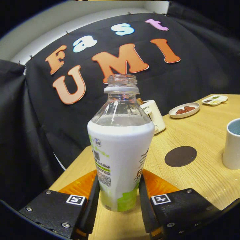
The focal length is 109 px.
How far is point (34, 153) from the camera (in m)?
0.656
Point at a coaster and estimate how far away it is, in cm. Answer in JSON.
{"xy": [180, 156], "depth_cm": 22.7}
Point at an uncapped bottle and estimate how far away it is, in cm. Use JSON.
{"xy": [120, 147], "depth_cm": 7.7}
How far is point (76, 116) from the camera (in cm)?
82.6
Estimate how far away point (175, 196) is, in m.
0.061
